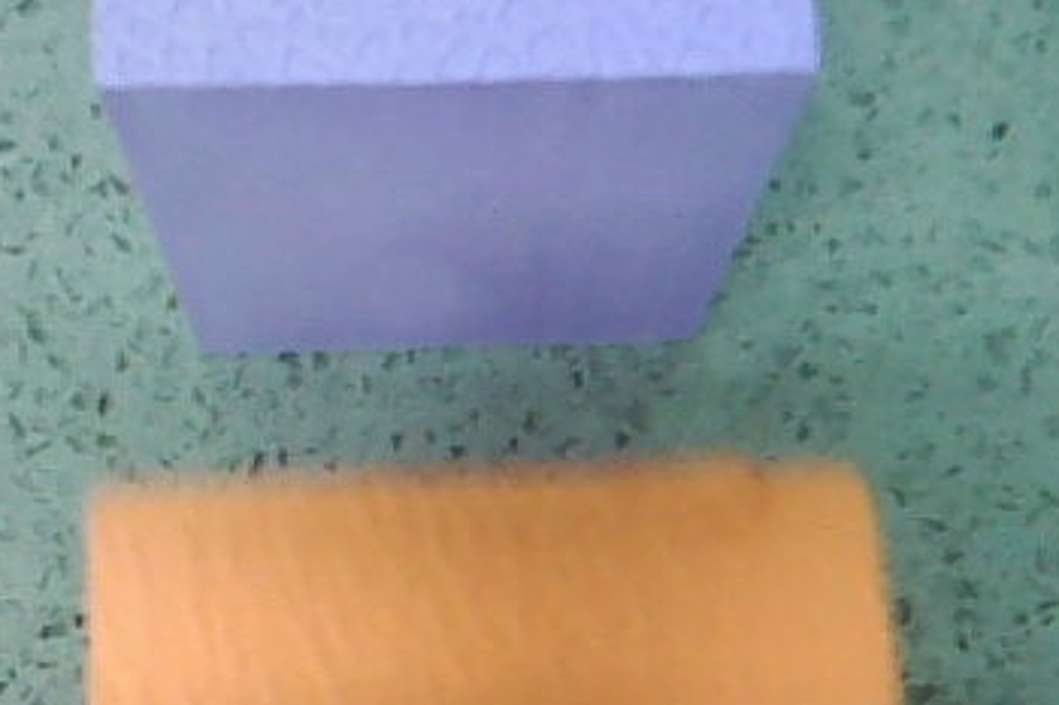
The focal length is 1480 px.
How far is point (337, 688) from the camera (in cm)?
10.9
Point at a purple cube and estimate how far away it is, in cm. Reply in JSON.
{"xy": [422, 107], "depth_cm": 12.6}
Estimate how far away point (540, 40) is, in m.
0.123
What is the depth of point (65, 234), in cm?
18.4
